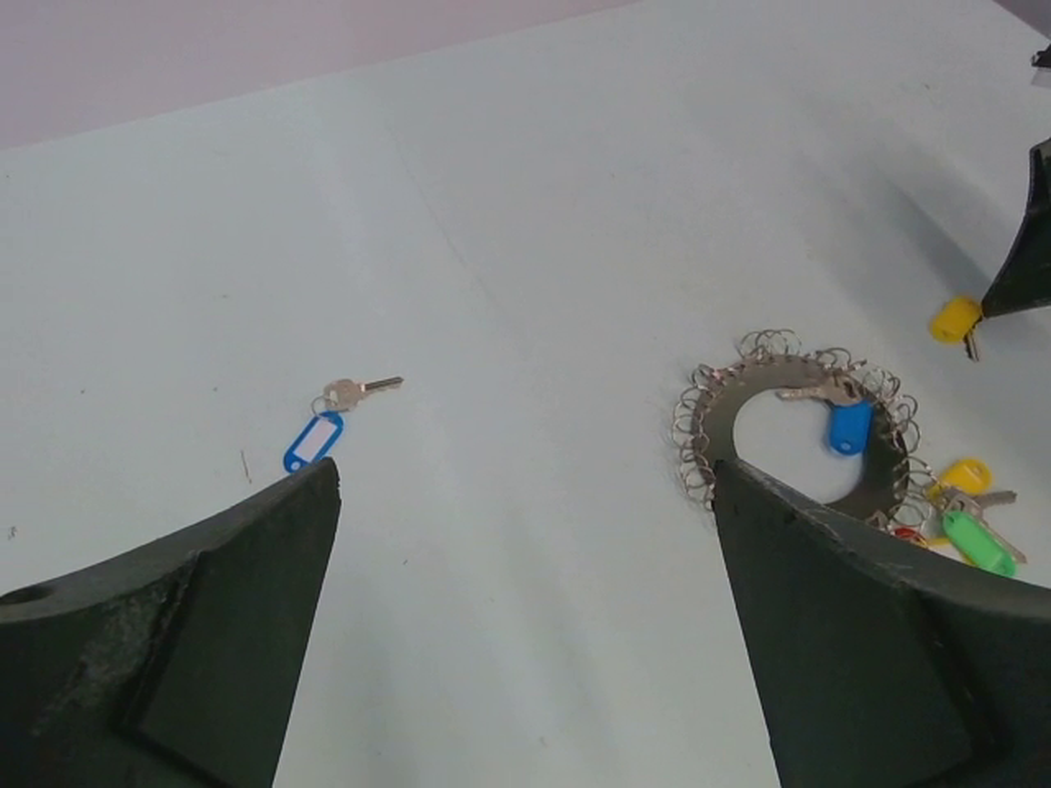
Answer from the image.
<question>If a push sent the blue-tagged key at pixel (851, 419) sliding away from the blue tag at pixel (322, 430), which direction would it head from the camera's viewpoint, left or right?</question>
<answer>right</answer>
<question>If this image were mirrored left-to-right, would the blue-tagged key at pixel (851, 419) then be to the right or left of the blue tag at pixel (322, 430)?</question>
<answer>left</answer>
